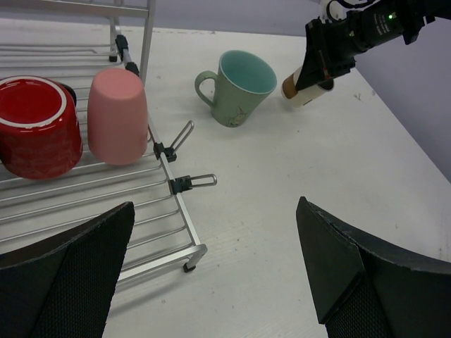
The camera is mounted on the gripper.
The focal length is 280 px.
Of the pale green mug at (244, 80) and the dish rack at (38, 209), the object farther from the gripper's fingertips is the pale green mug.
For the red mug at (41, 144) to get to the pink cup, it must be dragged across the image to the right.
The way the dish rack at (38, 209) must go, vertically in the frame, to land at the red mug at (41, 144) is up.
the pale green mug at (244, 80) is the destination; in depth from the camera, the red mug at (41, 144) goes farther
